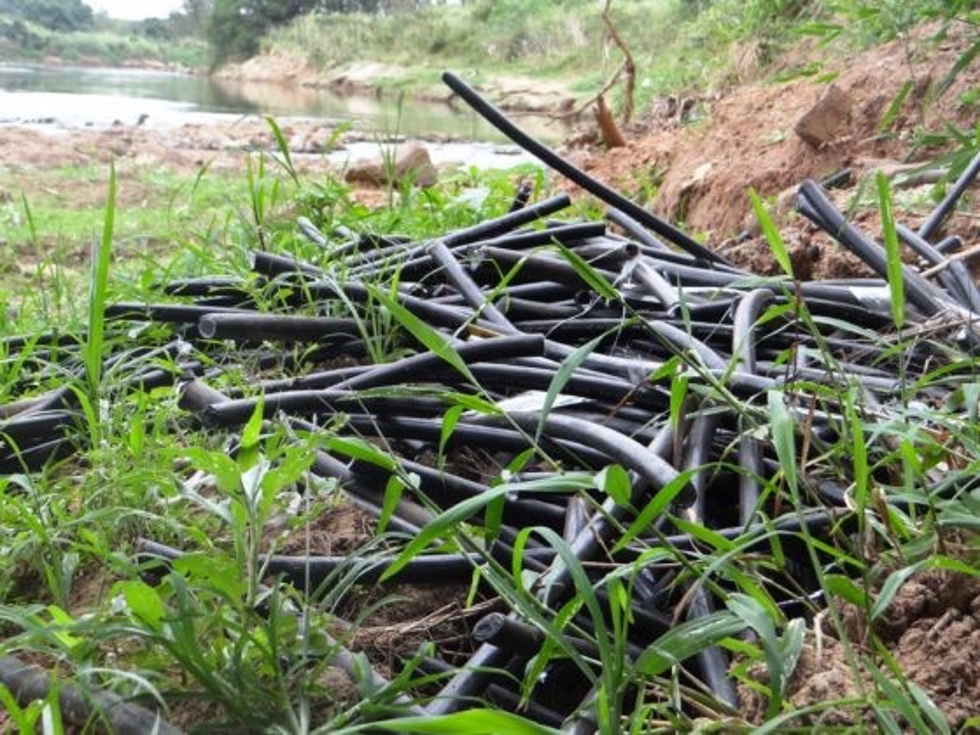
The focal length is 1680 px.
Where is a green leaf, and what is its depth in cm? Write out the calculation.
Pixel: (100, 291)
Edges: (90, 394), (112, 163)
Apparent span = sqrt((112 - 90)**2 + (394 - 163)**2) = 232 px
Physical span ~ 25.9 cm
Distance = focal length * physical span / apparent span = 1680 * 25.9 / 232 = 187.6 cm
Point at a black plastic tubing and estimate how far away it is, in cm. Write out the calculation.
Pixel: (580, 174)
Edges: (443, 79), (727, 261)
Apparent span = sqrt((727 - 443)**2 + (261 - 79)**2) = 337 px
Physical span ~ 46.8 cm
Distance = focal length * physical span / apparent span = 1680 * 46.8 / 337 = 233.3 cm
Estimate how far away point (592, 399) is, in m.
1.808
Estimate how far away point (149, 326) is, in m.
2.191
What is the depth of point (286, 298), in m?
2.174
